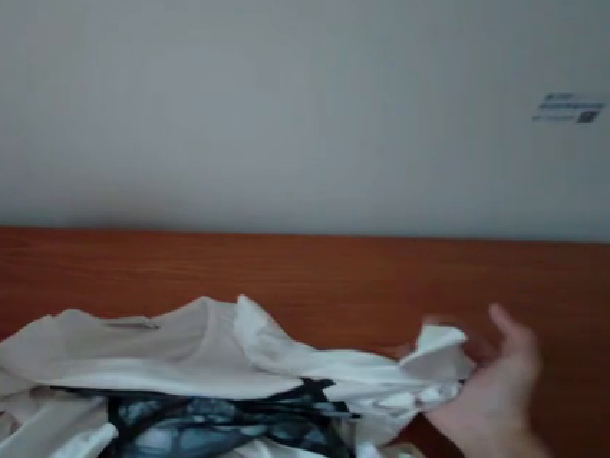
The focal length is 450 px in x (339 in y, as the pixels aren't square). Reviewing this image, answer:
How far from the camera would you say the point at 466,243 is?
827mm

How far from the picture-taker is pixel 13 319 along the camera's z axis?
415mm

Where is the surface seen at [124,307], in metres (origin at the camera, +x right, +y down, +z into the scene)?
(-0.202, 0.121, 0.482)

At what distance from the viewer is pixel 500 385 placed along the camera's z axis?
0.381 m

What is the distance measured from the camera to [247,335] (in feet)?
1.499

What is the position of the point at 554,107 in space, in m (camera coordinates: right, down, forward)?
(0.313, -0.219, 0.793)

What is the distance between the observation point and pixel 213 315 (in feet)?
1.618

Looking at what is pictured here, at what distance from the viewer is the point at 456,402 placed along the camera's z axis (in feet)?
1.288

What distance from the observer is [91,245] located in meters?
0.577

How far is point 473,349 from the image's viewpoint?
1.361 ft

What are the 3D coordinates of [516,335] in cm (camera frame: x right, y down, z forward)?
(14.2, 10.5, 40.2)

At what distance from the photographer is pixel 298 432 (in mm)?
336
